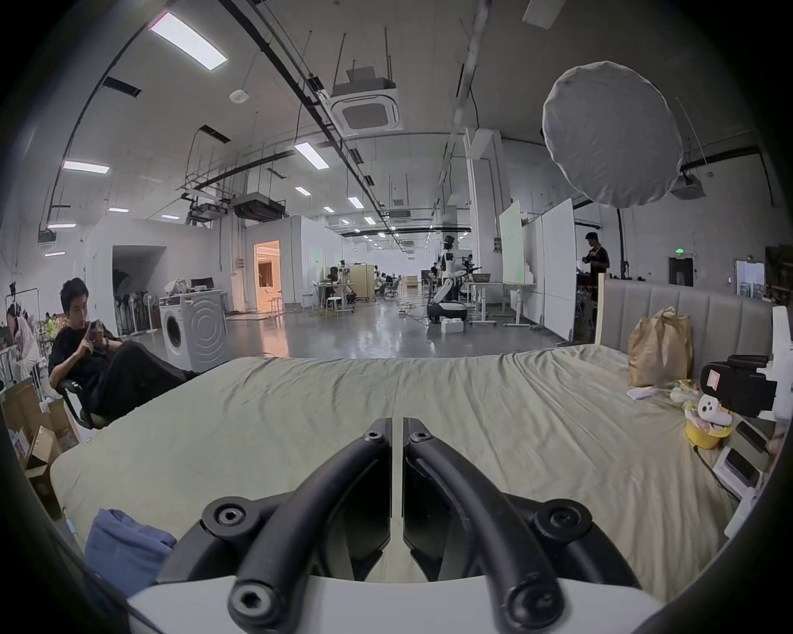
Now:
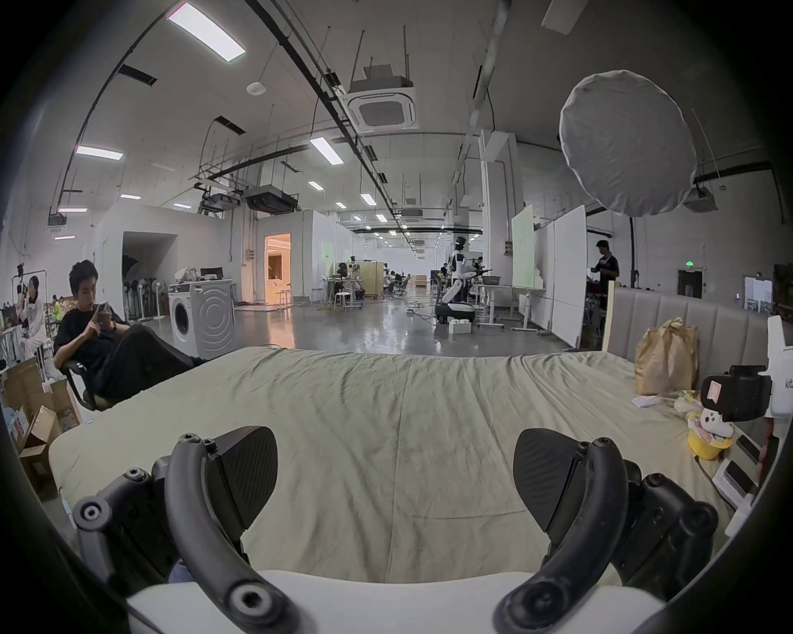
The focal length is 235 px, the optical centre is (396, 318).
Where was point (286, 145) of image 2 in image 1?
[272, 151]
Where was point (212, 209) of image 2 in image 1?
[200, 219]
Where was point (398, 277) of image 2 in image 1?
[389, 279]
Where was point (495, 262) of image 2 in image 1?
[485, 259]
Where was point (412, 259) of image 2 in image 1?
[402, 260]
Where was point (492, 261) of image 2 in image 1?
[482, 258]
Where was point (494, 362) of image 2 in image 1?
[486, 361]
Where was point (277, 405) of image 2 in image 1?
[269, 417]
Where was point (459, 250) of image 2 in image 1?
[448, 249]
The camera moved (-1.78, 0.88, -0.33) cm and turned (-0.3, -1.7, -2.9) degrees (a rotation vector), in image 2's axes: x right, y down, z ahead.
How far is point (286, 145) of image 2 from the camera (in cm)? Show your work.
In image 1: (272, 151)
Lens distortion: too large to triangulate
Estimated depth ≈ 413.9 cm
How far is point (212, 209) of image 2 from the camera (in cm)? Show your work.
In image 1: (200, 219)
Lens distortion: too large to triangulate
Estimated depth ≈ 521.8 cm
